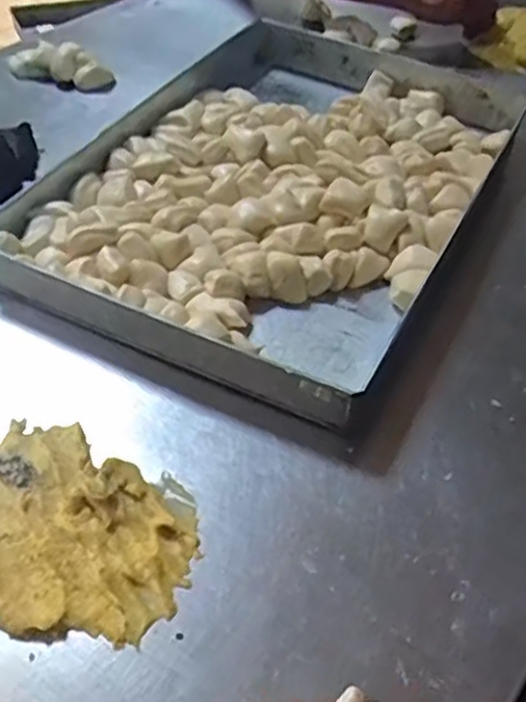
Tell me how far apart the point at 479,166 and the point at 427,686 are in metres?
0.635

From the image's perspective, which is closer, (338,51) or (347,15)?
(338,51)

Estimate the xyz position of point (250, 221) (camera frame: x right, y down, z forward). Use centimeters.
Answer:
(-1.4, -13.9, 78.5)

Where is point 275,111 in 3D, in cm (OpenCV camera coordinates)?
(1.7, -30.5, 93.8)

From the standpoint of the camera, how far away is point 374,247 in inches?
30.20

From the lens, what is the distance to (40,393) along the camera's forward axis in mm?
646

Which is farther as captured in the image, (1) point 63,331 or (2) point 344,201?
(2) point 344,201

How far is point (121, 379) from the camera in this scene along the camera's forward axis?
2.192ft

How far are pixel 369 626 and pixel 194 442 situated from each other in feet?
0.688

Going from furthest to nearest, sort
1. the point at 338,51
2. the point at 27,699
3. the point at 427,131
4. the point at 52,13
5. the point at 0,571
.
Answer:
1. the point at 52,13
2. the point at 338,51
3. the point at 427,131
4. the point at 0,571
5. the point at 27,699

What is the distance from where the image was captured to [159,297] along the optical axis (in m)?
0.707

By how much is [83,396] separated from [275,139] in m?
0.429

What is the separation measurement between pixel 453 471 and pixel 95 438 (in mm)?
301

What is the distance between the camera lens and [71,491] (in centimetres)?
55.0

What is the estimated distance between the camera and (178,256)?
29.57 inches

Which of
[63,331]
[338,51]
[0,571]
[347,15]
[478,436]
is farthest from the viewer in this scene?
[347,15]

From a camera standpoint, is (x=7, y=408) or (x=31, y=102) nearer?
(x=7, y=408)

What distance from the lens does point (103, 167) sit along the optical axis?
2.841 feet

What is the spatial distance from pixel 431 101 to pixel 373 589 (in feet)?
2.366

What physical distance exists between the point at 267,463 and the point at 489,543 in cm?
18.7

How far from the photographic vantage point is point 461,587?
52.6cm

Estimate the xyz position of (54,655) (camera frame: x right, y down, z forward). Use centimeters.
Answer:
(-13.9, 20.3, 47.8)

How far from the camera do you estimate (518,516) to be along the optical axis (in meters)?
0.581
